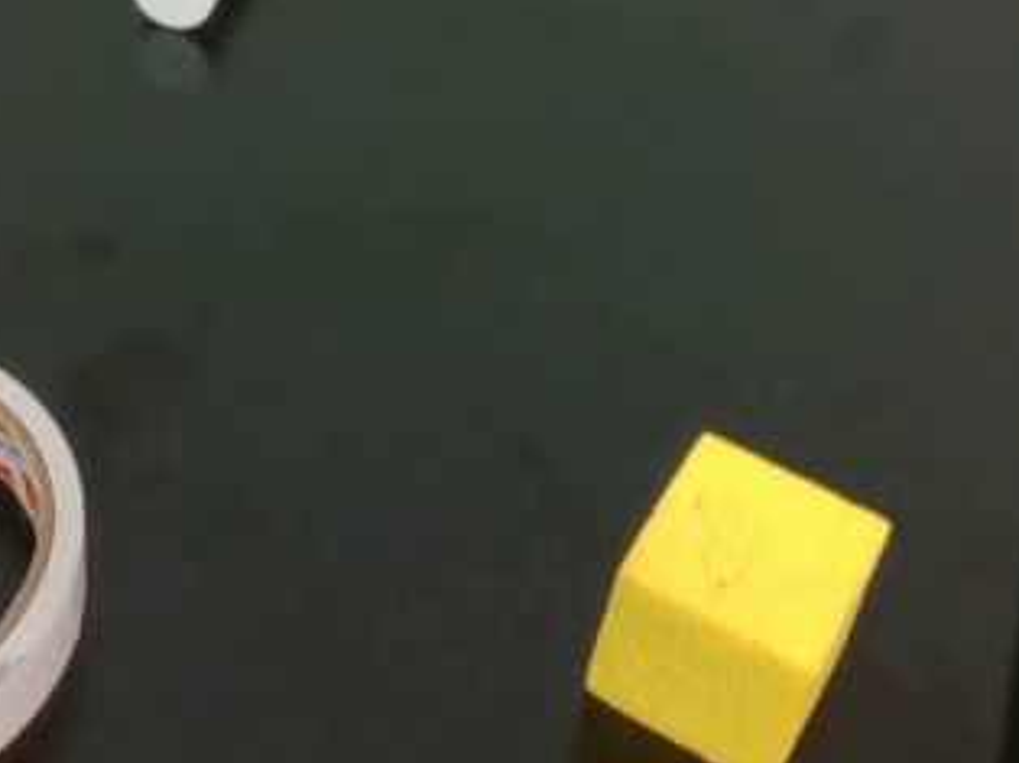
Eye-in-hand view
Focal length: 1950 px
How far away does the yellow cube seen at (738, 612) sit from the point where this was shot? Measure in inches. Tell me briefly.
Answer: The yellow cube seen at (738, 612) lies at roughly 13.1 in from the camera.
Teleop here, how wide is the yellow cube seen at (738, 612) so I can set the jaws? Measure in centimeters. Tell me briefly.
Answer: Side to side, the width of the yellow cube seen at (738, 612) is about 3.8 cm.
